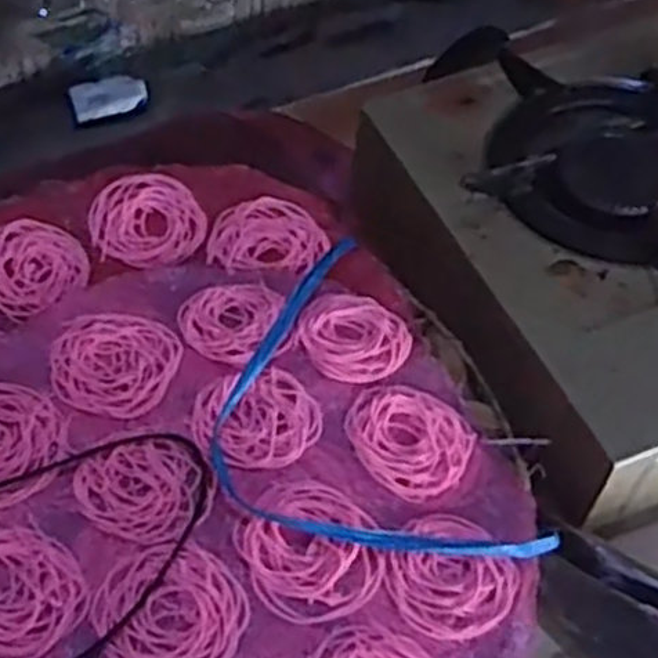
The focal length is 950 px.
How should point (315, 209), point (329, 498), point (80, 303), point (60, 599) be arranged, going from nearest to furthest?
1. point (60, 599)
2. point (329, 498)
3. point (80, 303)
4. point (315, 209)

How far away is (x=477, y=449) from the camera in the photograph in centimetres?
59.8

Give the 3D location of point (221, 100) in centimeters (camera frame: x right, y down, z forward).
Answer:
(-12.0, -25.2, 104.7)

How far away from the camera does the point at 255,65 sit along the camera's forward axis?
3.587ft

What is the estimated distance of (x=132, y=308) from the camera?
61.1 centimetres

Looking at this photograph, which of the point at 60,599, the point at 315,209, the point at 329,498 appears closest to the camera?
the point at 60,599

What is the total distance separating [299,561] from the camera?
1.740 feet

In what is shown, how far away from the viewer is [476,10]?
1.21 m

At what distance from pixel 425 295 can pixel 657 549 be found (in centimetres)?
24.7

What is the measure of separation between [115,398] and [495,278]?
26.6 centimetres

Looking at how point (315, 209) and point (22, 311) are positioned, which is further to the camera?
point (315, 209)

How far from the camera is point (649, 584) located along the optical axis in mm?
605

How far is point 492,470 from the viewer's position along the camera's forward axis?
595 millimetres

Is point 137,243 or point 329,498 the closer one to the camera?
point 329,498

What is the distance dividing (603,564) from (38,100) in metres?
0.73

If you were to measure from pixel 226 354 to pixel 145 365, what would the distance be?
0.05 metres

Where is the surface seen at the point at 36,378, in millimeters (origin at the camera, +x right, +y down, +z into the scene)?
(-182, 30, 571)

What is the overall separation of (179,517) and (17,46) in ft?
2.07

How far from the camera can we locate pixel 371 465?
1.863 feet

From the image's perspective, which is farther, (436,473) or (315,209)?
(315,209)

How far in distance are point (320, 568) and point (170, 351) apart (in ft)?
0.54

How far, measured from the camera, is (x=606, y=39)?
837mm

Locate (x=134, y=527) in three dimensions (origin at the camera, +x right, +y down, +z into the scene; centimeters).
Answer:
(-11.0, 11.2, 52.4)
